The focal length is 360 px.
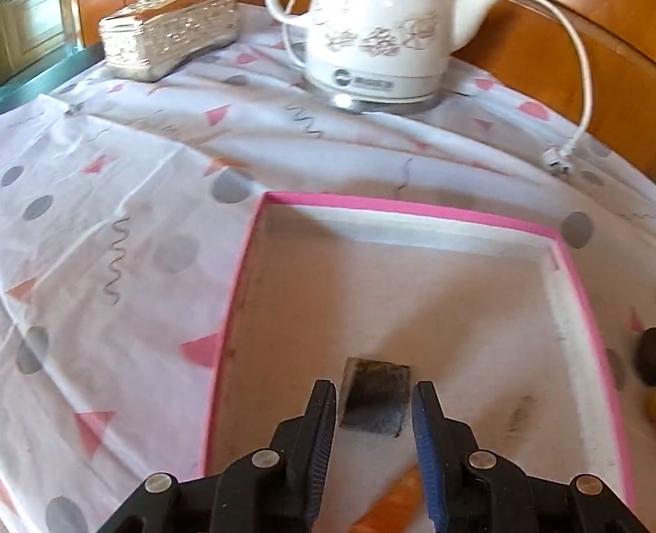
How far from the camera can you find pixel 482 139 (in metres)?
0.313

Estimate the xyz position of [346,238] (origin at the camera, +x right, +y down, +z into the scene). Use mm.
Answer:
(11, -17, 212)

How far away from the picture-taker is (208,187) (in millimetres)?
239

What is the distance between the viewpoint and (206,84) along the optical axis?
0.338 metres

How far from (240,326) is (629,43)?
464mm

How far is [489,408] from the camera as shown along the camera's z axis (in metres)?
0.154

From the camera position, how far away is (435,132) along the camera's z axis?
0.936ft

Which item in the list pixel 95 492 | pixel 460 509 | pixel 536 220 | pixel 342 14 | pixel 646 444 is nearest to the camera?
pixel 460 509

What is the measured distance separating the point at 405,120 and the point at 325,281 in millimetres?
188

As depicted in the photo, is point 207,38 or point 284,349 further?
point 207,38

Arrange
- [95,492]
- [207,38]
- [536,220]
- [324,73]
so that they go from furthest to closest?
[207,38], [324,73], [536,220], [95,492]

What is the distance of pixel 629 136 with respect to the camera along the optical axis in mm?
294

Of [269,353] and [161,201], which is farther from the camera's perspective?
[161,201]

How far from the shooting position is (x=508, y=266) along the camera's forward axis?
0.689 ft

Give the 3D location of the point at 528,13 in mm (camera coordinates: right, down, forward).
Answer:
(213, -299, 283)

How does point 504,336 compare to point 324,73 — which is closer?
point 504,336

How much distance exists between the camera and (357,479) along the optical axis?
0.434 feet

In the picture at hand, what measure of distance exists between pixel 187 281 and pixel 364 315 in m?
0.102

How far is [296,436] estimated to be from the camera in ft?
0.267

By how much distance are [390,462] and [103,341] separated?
160 mm

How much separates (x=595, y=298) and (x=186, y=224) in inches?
11.44

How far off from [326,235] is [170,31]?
365 millimetres

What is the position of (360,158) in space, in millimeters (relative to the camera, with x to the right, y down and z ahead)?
(23, -80, 256)
